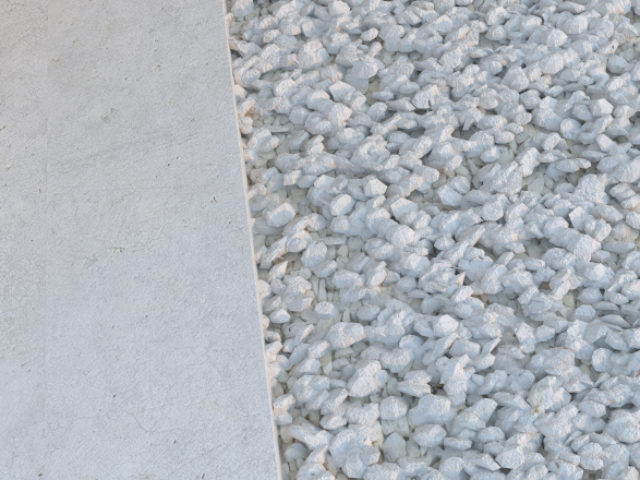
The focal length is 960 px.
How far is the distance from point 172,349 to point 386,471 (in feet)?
1.48

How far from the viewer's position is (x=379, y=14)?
2.16 metres

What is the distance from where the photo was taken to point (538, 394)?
63.5 inches

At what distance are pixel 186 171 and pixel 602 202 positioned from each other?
2.70 feet

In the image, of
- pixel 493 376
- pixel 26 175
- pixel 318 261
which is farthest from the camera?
pixel 26 175

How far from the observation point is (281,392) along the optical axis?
173 cm

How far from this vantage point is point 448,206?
1902 millimetres

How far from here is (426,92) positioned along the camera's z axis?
199 cm

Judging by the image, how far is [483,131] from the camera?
1948mm

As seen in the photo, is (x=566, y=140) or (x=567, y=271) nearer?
(x=567, y=271)

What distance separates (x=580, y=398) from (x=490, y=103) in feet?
2.16

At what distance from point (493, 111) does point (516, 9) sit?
10.6 inches

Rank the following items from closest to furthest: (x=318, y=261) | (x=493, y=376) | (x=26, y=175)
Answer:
(x=493, y=376), (x=318, y=261), (x=26, y=175)

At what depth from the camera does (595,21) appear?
2059 millimetres

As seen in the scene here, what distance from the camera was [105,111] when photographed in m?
2.08

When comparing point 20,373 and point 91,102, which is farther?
point 91,102

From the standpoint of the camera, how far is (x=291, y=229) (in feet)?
6.14

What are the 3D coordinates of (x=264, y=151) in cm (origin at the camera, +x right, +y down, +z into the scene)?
(-11, -18, 203)

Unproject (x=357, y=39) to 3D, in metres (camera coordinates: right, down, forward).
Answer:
(0.08, -0.44, 2.14)

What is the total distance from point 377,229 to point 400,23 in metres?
0.54

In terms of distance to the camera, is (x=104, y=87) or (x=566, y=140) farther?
(x=104, y=87)

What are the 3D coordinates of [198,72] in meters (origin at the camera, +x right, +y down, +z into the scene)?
(-0.26, -0.36, 2.10)

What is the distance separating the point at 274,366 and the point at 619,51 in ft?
3.31
